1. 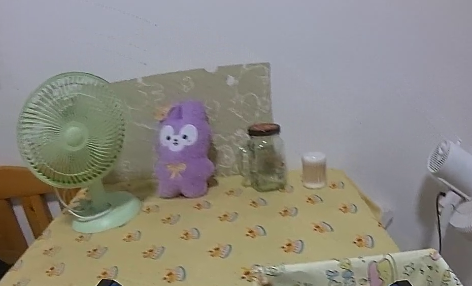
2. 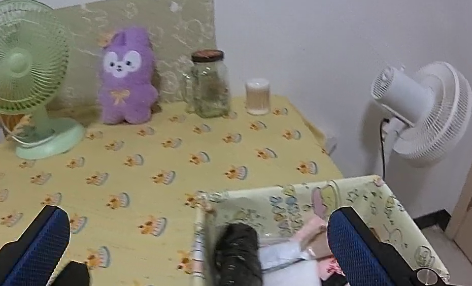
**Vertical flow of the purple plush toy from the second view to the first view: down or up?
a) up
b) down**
b

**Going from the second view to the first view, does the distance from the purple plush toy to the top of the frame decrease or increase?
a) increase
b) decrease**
a

